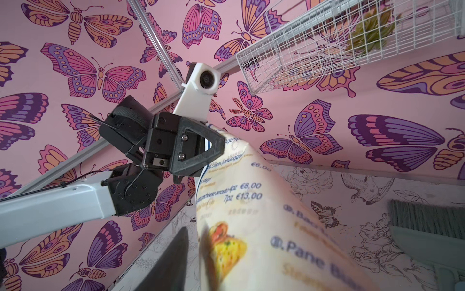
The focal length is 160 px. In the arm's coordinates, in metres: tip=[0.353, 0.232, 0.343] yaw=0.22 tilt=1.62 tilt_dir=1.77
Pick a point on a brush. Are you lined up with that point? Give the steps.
Brush: at (414, 235)
Spot straight below the gripper: (229, 236)
Offset right in the picture: about 0.224 m
Offset up in the picture: about 0.150 m
Picture right, in the arm's axes = (cos(yaw), sin(yaw)) = (cos(0.22), sin(0.22)) = (0.976, 0.218)
Picture up, in the arm's axes = (-sin(yaw), cos(yaw)) = (-0.218, 0.976)
Move = offset right * picture right + offset up * picture up = 0.224 * (0.976, 0.218) + 0.150 * (-0.218, 0.976) = (0.186, 0.195) m
Target = tip + move = (0.353, 0.232) + (0.186, 0.195) = (0.539, 0.427) m
Distance to move = sqrt(0.186^2 + 0.195^2) = 0.269 m
Lined up (within 0.02 m)? 0.269 >= 0.02, so no
